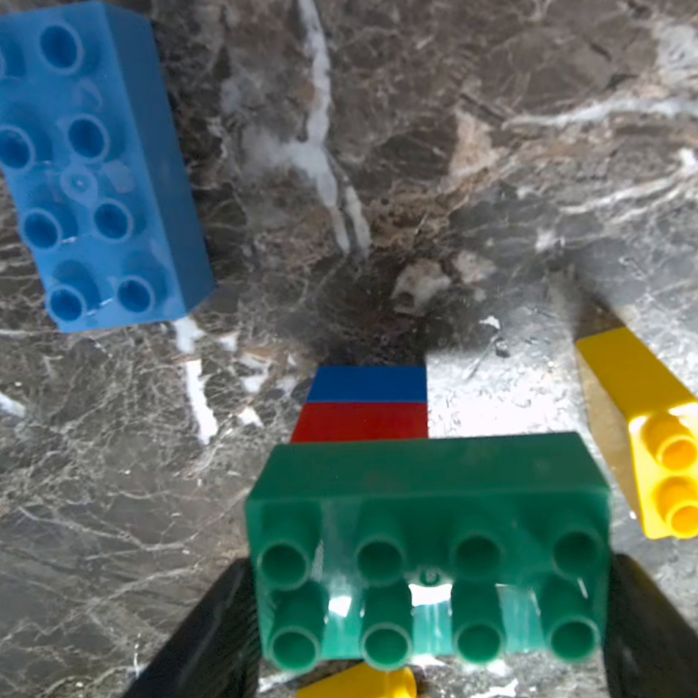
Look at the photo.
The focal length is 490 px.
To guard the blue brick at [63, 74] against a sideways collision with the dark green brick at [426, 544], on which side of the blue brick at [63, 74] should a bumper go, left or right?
right
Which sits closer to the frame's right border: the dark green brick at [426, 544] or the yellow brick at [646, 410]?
the yellow brick
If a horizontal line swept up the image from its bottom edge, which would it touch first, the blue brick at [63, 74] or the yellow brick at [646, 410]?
the yellow brick
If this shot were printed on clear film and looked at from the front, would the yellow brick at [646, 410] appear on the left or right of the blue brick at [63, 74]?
right
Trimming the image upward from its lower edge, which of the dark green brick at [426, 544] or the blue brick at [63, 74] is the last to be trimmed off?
the blue brick
